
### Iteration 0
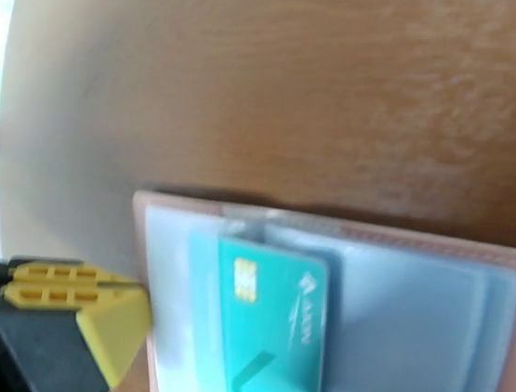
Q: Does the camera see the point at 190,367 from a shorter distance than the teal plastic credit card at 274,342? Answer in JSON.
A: {"value": false}
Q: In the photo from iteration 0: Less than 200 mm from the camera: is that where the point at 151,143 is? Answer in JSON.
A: {"value": true}
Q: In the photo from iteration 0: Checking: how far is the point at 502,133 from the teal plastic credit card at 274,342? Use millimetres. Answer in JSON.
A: {"value_mm": 86}

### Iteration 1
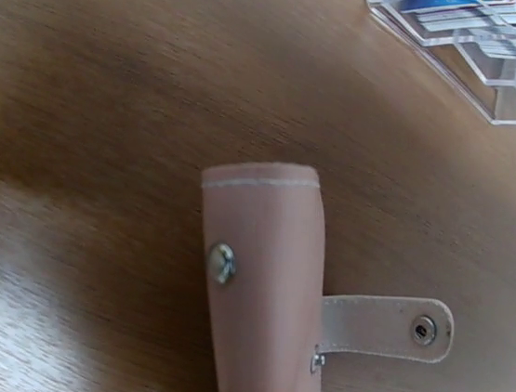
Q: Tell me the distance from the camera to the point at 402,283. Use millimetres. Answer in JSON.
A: {"value_mm": 153}
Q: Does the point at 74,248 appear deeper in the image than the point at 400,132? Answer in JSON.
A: {"value": false}
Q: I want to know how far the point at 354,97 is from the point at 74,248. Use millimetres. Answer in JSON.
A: {"value_mm": 117}
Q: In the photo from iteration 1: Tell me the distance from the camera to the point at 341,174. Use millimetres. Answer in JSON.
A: {"value_mm": 146}
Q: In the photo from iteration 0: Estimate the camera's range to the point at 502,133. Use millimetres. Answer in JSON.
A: {"value_mm": 71}
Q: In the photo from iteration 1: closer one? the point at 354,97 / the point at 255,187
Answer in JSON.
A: {"value": "point at 255,187"}
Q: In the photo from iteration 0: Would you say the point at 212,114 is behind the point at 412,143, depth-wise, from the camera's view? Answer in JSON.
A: {"value": true}
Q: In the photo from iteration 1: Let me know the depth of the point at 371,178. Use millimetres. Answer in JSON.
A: {"value_mm": 150}
